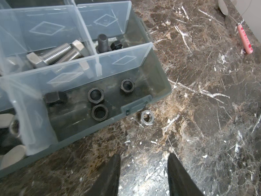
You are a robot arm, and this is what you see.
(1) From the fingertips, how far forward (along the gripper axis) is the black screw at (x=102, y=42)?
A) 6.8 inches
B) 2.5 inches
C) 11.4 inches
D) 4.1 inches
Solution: D
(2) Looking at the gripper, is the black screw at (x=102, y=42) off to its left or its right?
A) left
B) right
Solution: A
